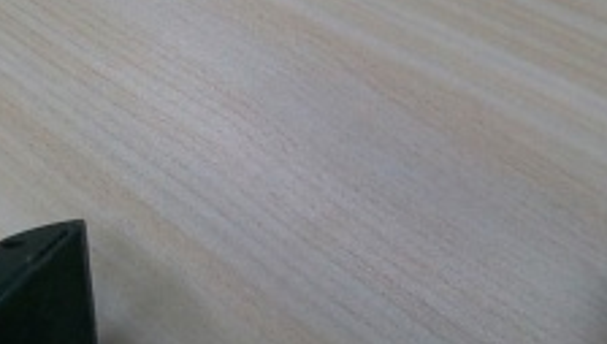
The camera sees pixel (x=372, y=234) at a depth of eleven centimetres.
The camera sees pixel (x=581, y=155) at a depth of eleven centimetres.
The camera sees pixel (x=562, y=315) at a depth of ten centimetres.
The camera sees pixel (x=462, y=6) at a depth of thirteen centimetres.
